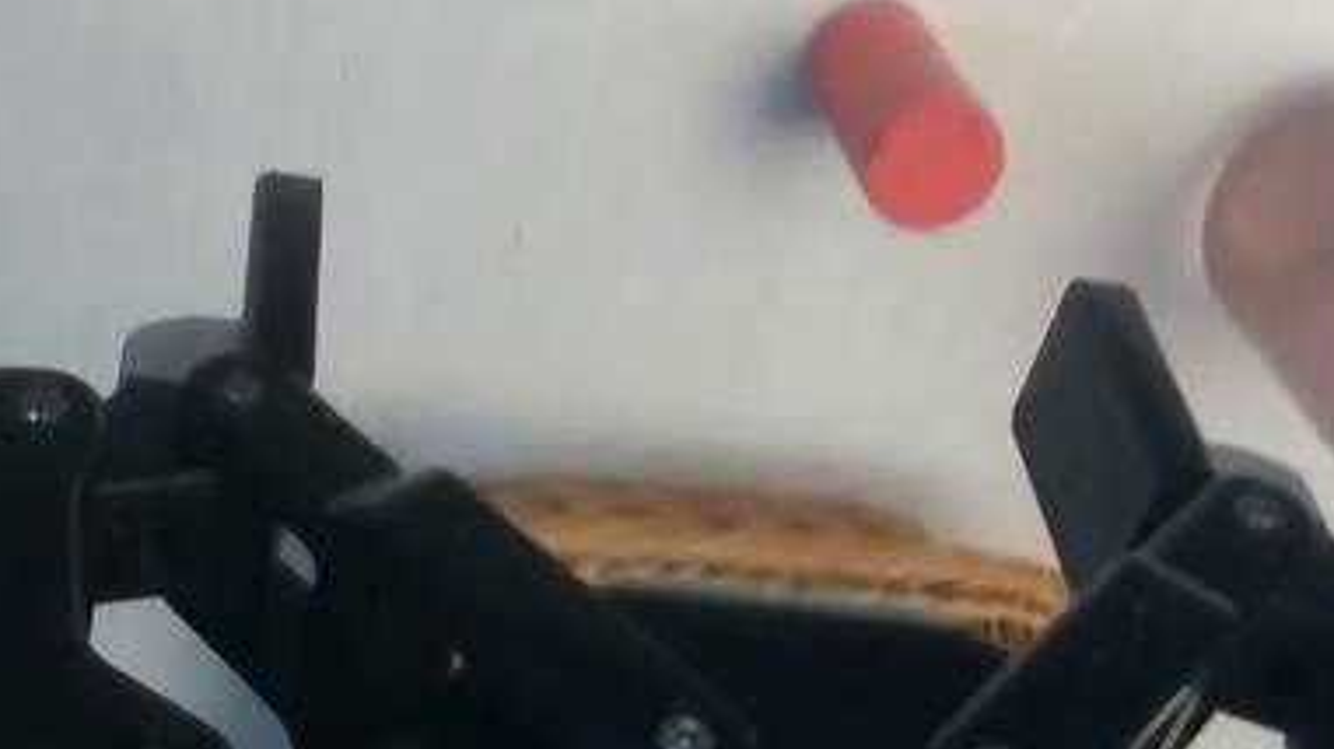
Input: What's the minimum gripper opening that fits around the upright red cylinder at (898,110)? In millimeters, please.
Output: 27
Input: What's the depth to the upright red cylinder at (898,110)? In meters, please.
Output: 0.434
